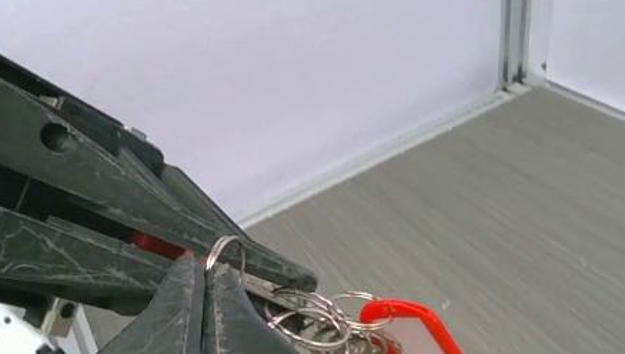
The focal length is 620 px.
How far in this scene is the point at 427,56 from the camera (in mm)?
919

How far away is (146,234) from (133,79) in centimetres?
58.0

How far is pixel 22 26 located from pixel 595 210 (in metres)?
0.649

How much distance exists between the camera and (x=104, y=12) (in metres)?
0.656

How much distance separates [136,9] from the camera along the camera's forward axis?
0.673 meters

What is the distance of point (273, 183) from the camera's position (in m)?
0.881

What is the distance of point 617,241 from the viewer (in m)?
0.684

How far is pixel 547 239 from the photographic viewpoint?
2.296 feet

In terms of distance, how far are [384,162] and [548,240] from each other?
237mm

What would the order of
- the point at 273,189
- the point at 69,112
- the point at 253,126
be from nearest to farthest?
1. the point at 69,112
2. the point at 253,126
3. the point at 273,189

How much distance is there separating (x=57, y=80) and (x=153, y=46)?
116mm

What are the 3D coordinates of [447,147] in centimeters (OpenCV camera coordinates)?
(17.5, -3.8, 86.3)

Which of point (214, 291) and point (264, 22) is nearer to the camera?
point (214, 291)

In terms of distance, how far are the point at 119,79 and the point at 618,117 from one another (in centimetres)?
63.4

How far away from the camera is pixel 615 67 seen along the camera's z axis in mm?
873

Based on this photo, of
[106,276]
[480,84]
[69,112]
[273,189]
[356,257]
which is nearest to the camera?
[106,276]

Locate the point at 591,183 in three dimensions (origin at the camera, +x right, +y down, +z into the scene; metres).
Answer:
(0.316, 0.009, 0.764)

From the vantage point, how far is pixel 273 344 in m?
0.091

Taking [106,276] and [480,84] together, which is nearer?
[106,276]

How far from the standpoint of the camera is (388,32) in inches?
34.08

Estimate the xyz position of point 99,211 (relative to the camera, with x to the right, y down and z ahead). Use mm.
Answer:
(-58, 9, 160)

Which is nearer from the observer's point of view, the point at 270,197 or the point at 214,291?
the point at 214,291

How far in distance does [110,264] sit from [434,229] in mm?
611
